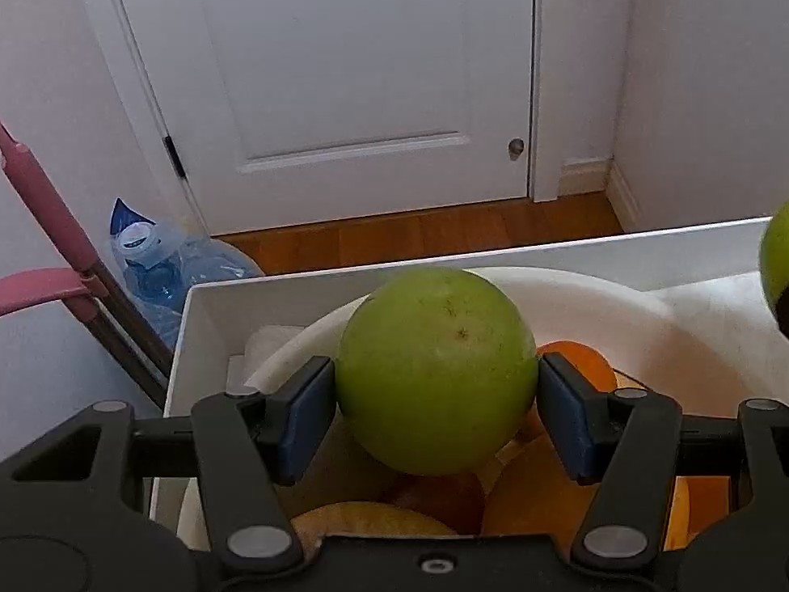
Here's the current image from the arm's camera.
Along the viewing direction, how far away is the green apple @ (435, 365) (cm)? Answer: 12.6 centimeters.
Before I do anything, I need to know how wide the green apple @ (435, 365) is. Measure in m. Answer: 0.049 meters.
